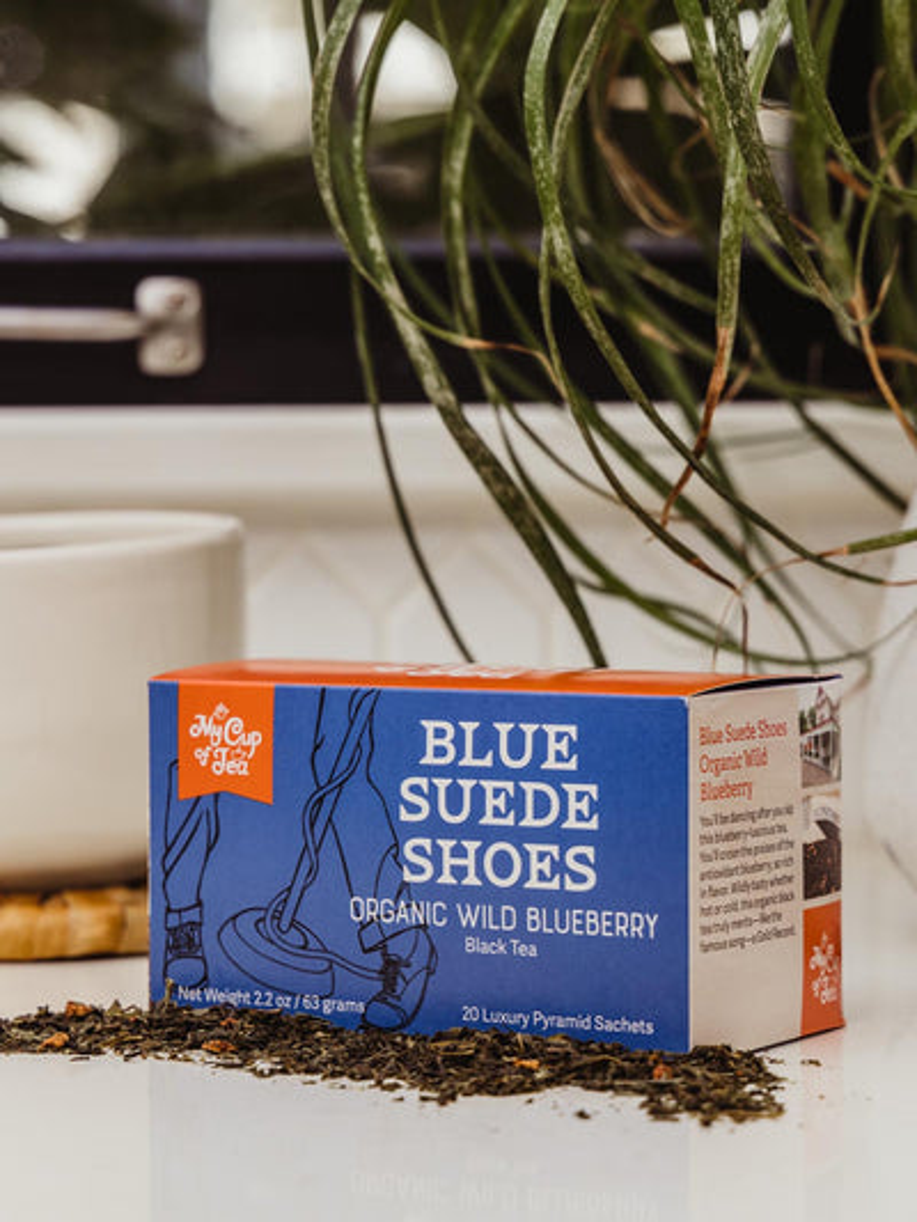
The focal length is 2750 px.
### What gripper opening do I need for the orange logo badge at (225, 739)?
0.024 m

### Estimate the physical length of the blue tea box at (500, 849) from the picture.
0.174 m

